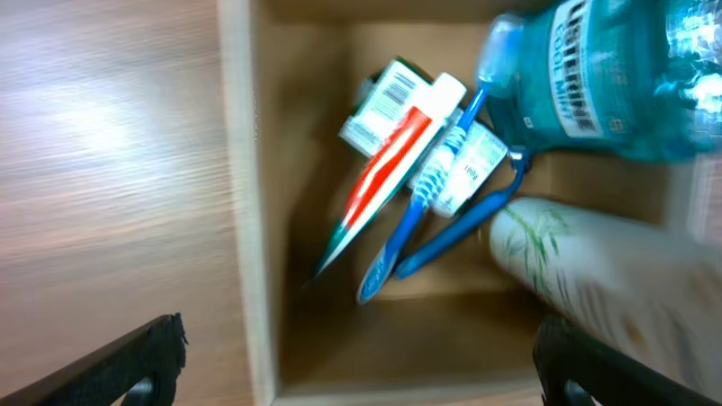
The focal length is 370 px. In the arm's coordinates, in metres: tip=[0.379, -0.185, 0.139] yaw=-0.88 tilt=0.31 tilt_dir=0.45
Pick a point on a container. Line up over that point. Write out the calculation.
Container: pixel (432, 344)
Going straight down, the gripper lands at: (345, 235)
Error right in the picture ≈ 0.047 m
Error up in the picture ≈ -0.057 m
Picture right, in the arm's axes = (cos(yaw), sin(yaw)) = (cos(-0.88), sin(-0.88)) = (0.637, -0.771)
Picture up, in the arm's axes = (-sin(yaw), cos(yaw)) = (0.771, 0.637)
Move = error right · picture right + error up · picture up = 0.047 · (0.637, -0.771) + (-0.057) · (0.771, 0.637) = (-0.014, -0.073) m
Goal = tip + move = (0.379, -0.185) + (-0.014, -0.073) = (0.365, -0.258) m
Length of the move = √((-0.014)² + (-0.073)²) = 0.074 m
Lined up before moving (within 0.02 m)? 0.074 ≥ 0.02, so no
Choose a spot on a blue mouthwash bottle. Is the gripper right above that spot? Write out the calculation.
Blue mouthwash bottle: pixel (613, 89)
Going straight down, the gripper lands at: (345, 235)
Error right in the picture ≈ 0.094 m
Error up in the picture ≈ 0.069 m
Picture right, in the arm's axes = (cos(yaw), sin(yaw)) = (cos(-0.88), sin(-0.88)) = (0.637, -0.771)
Picture up, in the arm's axes = (-sin(yaw), cos(yaw)) = (0.771, 0.637)
Move = error right · picture right + error up · picture up = 0.094 · (0.637, -0.771) + 0.069 · (0.771, 0.637) = (0.113, -0.029) m
Goal = tip + move = (0.379, -0.185) + (0.113, -0.029) = (0.492, -0.214) m
Length of the move = √(0.113² + (-0.029)²) = 0.117 m
Lined up (within 0.02 m)? 0.117 ≥ 0.02, so no
